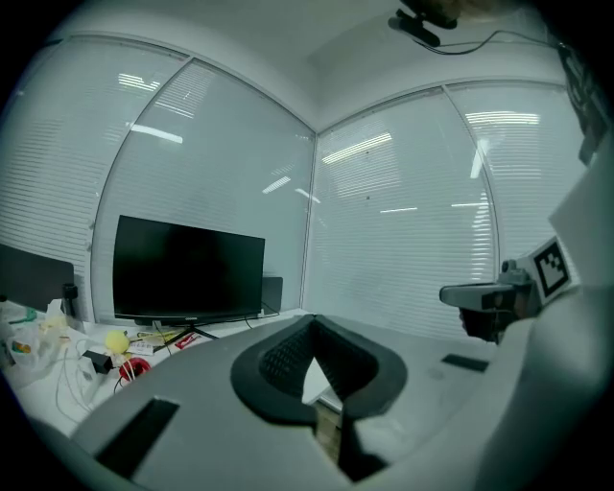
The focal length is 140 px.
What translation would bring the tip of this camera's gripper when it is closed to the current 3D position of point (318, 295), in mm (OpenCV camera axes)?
(59, 321, 913)

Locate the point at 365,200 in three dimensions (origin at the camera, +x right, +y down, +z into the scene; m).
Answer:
(0.358, -0.281, 0.870)

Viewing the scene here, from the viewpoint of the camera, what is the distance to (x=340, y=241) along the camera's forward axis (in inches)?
37.81

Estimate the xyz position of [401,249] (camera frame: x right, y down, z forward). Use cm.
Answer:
(49.1, 2.7, 69.3)

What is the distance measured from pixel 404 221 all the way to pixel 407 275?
0.292 meters

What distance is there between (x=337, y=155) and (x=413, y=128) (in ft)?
1.962

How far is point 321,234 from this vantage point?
42.29 inches

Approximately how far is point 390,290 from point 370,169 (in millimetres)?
766

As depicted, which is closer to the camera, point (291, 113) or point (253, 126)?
point (253, 126)

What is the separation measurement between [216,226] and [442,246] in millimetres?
1152

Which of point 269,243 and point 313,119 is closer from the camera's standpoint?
point 269,243

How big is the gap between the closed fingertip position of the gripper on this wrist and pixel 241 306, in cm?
61.7

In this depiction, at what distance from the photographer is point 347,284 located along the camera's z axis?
34.66 inches

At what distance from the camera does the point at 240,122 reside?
741 millimetres

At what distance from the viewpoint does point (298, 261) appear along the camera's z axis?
1103 mm

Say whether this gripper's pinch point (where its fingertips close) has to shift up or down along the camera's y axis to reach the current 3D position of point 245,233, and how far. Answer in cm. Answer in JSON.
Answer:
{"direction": "up", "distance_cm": 12.0}

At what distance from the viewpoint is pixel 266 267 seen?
906 mm

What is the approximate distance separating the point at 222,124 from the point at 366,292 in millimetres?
1348

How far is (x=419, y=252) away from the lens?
24.80 inches

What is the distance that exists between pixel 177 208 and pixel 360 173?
1.096m

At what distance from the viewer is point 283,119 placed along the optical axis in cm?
99.3

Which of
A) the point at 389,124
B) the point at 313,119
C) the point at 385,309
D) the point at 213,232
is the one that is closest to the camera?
the point at 213,232

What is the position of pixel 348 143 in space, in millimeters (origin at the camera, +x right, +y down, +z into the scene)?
(319, -815, 1003)

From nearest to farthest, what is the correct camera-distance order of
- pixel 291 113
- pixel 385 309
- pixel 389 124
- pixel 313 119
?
pixel 385 309, pixel 389 124, pixel 291 113, pixel 313 119

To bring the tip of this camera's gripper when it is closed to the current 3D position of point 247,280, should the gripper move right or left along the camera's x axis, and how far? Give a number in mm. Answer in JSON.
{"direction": "left", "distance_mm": 287}

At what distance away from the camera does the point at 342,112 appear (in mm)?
1080
